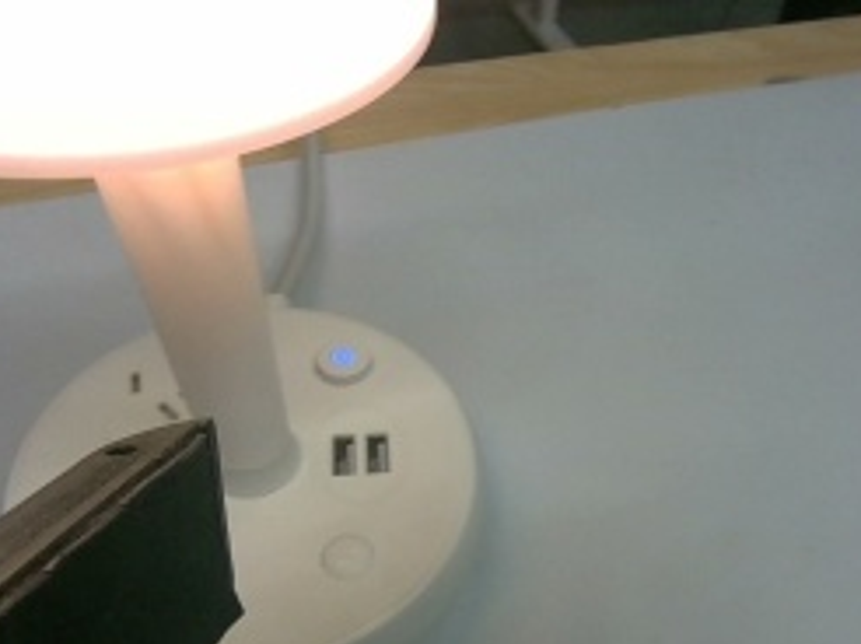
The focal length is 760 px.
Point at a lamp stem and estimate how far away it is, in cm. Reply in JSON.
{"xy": [180, 211], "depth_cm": 12.5}
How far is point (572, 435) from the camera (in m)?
0.250
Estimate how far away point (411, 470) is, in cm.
19.9
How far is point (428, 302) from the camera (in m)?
0.281
